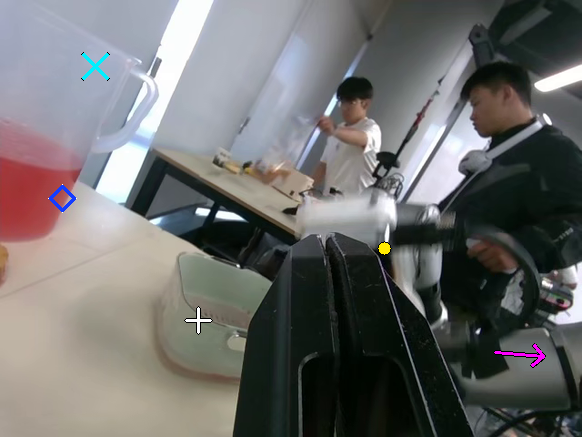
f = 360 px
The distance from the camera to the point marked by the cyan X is 16.8 inches.
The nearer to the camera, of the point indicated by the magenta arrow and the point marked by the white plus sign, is the point indicated by the magenta arrow.
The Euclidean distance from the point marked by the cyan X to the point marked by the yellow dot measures 17.1 inches.
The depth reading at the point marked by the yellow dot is 6.1 inches.
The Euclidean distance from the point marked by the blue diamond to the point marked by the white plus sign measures 10.9 inches.
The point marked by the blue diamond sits 18.3 inches from the camera.
